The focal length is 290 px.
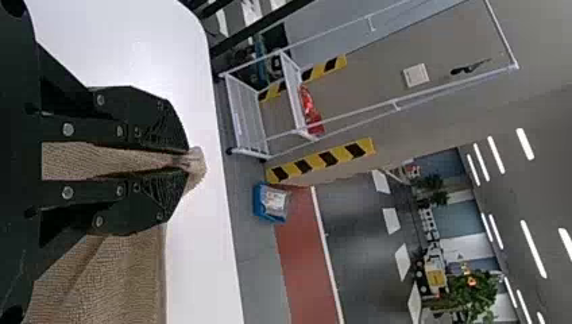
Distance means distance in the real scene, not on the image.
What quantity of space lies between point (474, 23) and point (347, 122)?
0.897 metres

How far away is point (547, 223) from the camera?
5.169 m

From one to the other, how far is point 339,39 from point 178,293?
2079 mm

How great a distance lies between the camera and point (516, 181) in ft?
20.397

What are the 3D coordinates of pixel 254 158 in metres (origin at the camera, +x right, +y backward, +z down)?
(-0.229, -2.104, -0.016)

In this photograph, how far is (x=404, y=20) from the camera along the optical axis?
186.2 cm

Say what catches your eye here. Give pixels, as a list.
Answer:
- towel (115,277)

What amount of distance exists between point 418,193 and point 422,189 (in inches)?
9.97

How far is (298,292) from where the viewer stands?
7.017ft

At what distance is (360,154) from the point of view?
6.158ft

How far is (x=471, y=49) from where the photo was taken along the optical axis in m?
1.641

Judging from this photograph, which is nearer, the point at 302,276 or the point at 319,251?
the point at 302,276

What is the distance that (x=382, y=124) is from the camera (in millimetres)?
1811

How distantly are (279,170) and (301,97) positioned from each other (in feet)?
1.848

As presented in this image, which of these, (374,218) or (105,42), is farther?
(374,218)

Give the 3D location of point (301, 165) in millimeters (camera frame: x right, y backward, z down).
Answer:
(107, -2047, 32)

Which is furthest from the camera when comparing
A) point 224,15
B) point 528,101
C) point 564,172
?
point 564,172

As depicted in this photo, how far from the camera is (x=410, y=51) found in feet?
5.899
